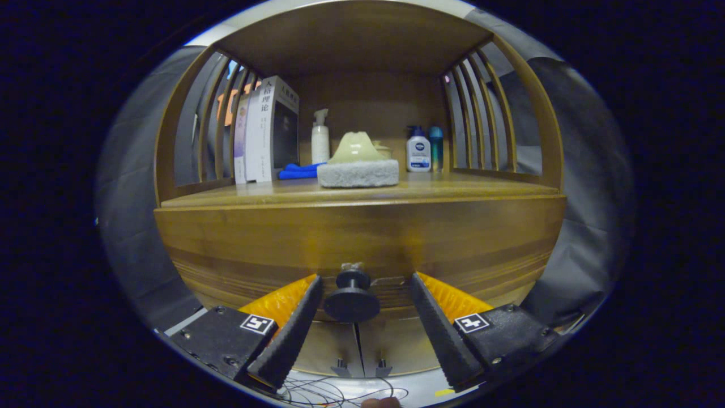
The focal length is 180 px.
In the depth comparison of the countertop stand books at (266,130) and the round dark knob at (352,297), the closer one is the round dark knob.
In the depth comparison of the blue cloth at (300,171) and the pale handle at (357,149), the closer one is the pale handle.
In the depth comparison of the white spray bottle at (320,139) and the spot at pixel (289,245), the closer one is the spot at pixel (289,245).
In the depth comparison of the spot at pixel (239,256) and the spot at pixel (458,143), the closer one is the spot at pixel (239,256).
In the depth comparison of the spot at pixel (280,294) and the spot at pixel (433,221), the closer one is the spot at pixel (280,294).
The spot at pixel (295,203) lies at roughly 12.1 cm from the camera.
